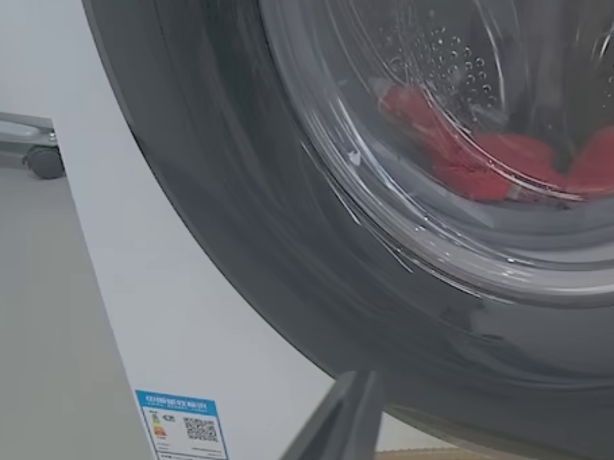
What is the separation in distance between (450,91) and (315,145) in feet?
0.343

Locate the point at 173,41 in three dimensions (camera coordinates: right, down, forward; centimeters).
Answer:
(-6.5, -9.8, 40.2)

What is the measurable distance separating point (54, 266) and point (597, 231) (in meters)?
0.809

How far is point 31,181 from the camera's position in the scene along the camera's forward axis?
4.142 feet

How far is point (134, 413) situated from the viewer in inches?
29.57

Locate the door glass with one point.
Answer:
[524, 163]

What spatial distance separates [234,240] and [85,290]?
58.9 centimetres

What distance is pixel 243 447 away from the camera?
0.570m

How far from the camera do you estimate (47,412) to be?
2.506ft

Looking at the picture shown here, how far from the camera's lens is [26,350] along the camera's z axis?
86.2 cm

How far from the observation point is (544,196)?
0.425m

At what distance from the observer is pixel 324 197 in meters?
0.417

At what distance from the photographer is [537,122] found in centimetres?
43.1

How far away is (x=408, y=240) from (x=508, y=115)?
4.61 inches

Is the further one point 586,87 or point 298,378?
point 298,378

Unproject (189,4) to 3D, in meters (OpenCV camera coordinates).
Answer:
(-0.056, -0.116, 0.397)

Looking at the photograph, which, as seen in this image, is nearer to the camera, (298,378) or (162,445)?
(298,378)

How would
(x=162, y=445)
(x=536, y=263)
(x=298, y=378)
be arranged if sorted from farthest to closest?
(x=162, y=445) → (x=298, y=378) → (x=536, y=263)
